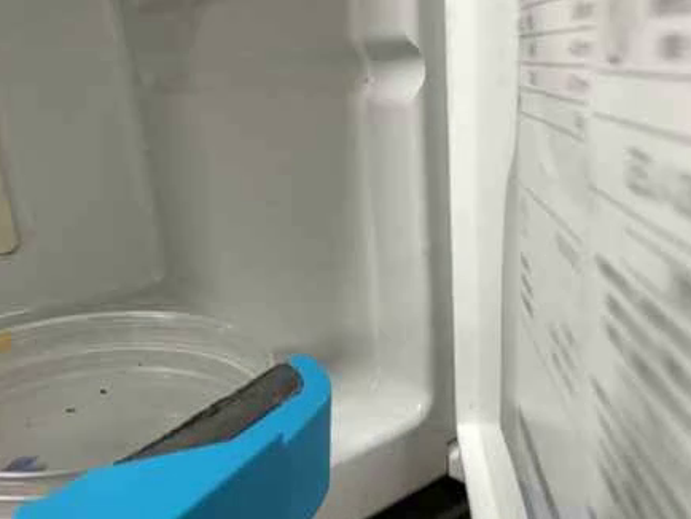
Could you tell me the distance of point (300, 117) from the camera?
0.361m

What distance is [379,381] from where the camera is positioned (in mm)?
336

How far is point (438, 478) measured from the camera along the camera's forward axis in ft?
1.035

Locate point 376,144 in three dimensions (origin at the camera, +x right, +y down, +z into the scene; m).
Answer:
(0.014, -0.051, 0.318)

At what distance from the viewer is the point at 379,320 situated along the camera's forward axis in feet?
1.111

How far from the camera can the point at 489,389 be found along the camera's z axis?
266 millimetres

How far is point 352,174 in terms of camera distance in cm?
33.9

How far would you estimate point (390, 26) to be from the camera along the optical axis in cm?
29.7

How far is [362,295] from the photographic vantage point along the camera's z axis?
0.348m

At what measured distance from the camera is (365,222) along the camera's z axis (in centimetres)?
33.8
